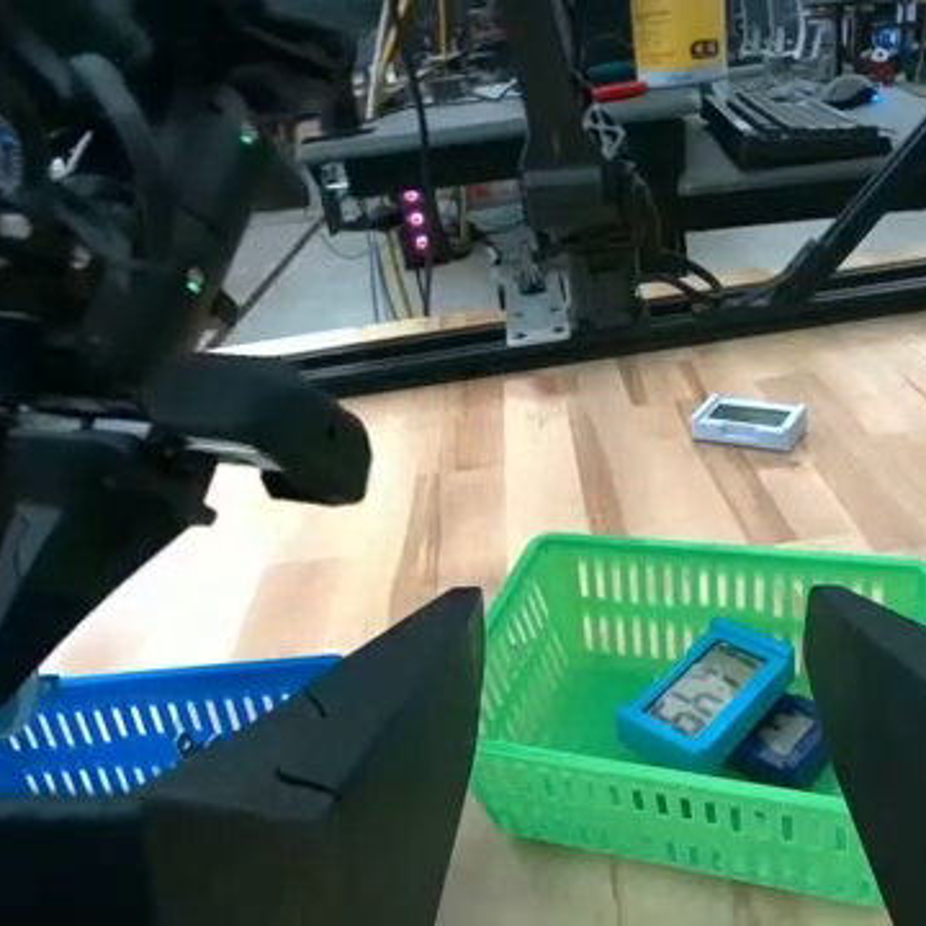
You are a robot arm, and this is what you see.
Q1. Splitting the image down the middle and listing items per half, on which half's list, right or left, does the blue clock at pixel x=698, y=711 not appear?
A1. left

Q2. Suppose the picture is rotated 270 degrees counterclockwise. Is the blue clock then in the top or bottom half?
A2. bottom

